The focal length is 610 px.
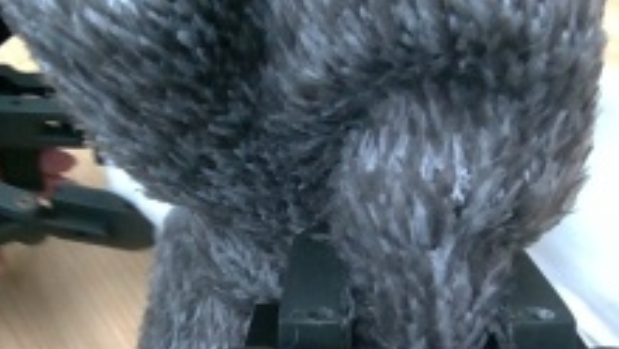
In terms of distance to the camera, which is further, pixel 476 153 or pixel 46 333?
pixel 46 333

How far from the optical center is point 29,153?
11.04 inches

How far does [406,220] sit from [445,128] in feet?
0.041

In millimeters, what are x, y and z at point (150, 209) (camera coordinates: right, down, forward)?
(-57, 13, 226)

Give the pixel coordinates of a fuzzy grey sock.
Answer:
[361,111]

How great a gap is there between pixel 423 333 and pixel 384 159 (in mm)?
23

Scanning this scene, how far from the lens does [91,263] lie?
12.93 inches

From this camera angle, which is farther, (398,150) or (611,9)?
(611,9)

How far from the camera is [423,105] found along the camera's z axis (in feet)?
0.252

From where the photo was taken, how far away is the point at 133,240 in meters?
0.236

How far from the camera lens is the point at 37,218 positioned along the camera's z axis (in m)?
0.224

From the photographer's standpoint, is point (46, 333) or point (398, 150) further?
point (46, 333)

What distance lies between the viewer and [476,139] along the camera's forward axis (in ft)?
0.246

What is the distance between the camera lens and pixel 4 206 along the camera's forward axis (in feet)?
0.727

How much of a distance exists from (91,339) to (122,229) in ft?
0.324

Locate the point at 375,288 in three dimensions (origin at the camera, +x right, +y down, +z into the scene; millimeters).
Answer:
(9, 15, 79)

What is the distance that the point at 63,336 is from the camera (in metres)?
0.307

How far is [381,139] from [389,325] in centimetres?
2.4
